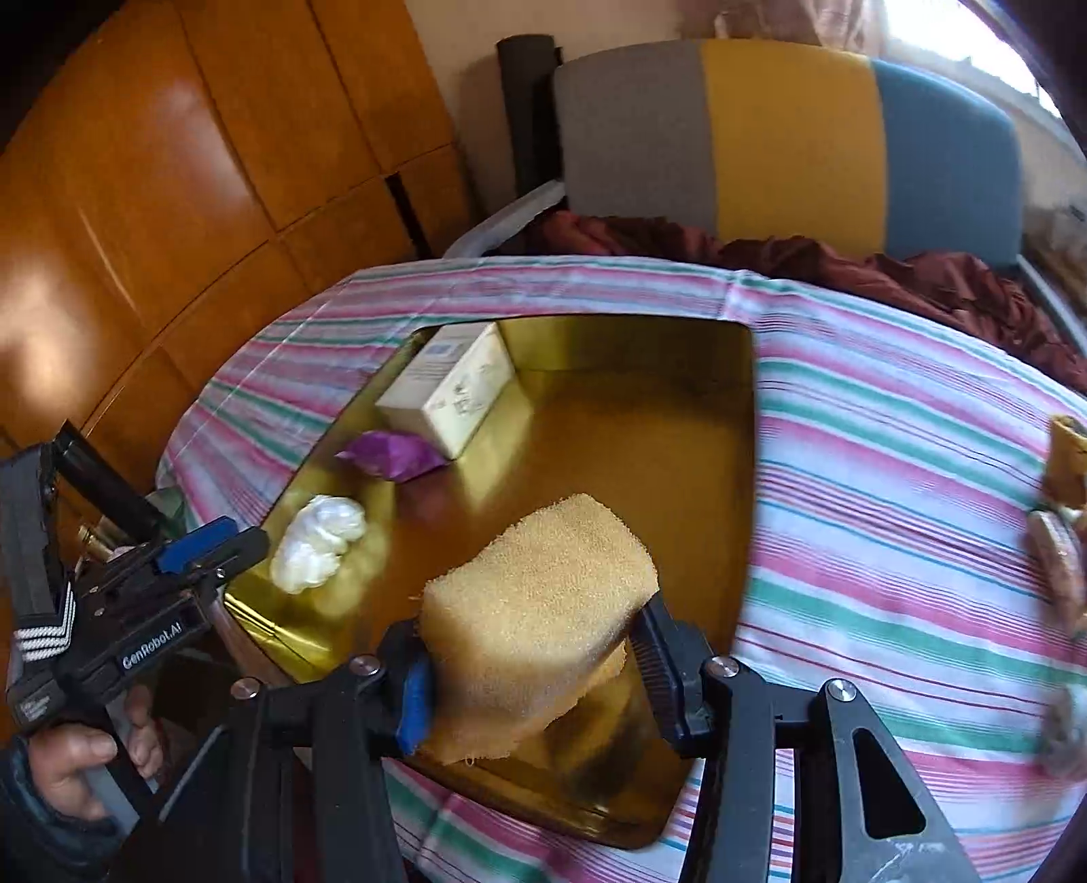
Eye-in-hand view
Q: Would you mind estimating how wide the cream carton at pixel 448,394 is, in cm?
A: Approximately 7 cm.
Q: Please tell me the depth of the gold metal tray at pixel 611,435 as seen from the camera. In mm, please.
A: That's 273 mm.
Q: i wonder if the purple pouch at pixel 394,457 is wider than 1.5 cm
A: Yes.
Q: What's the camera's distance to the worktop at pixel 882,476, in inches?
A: Its depth is about 8 in.
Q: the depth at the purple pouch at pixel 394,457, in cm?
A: 26 cm, roughly.
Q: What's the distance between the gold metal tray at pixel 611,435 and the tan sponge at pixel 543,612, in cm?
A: Somewhere around 19 cm.
